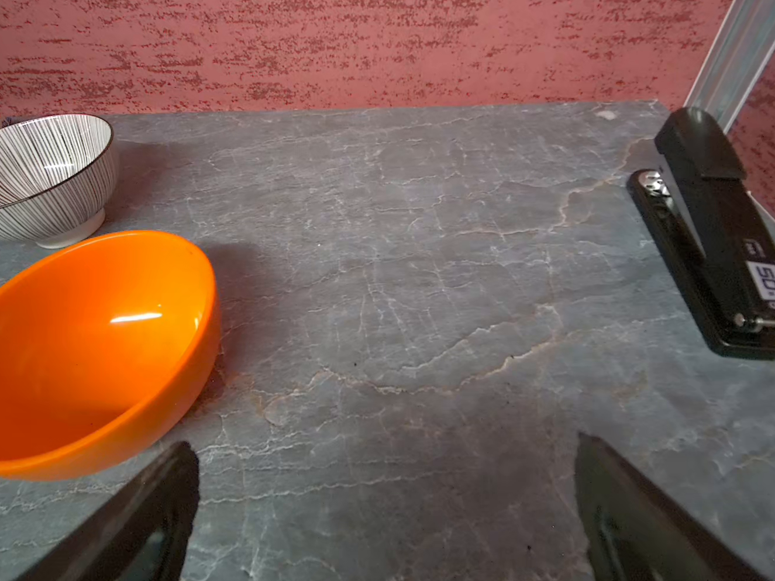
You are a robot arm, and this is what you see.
From fingertips to the round orange bowl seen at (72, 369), what's the distance, in inches? Answer in a sentence.
I'd put it at 7.4 inches.
